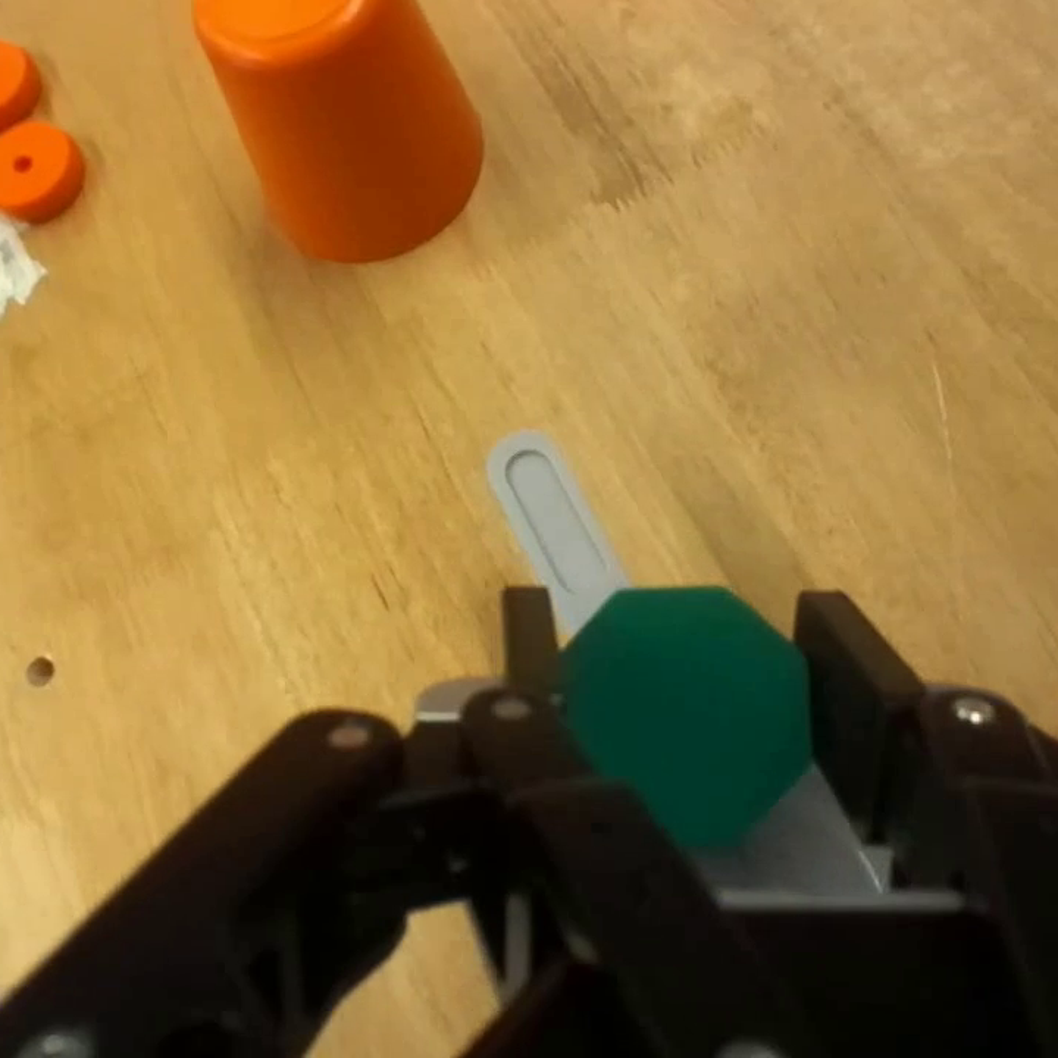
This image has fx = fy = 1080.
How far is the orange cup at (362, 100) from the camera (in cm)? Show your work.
True span ≈ 6.6 cm
Opposite edges: (246, 148), (450, 64)
Apparent span = √((450 - 246)² + (148 - 64)²) = 221 px
Distance = focal length × true span / apparent span = 1080 × 6.6 / 221 = 32.3 cm
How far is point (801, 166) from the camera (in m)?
0.335
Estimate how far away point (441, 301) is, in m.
0.348
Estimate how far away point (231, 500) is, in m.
0.343
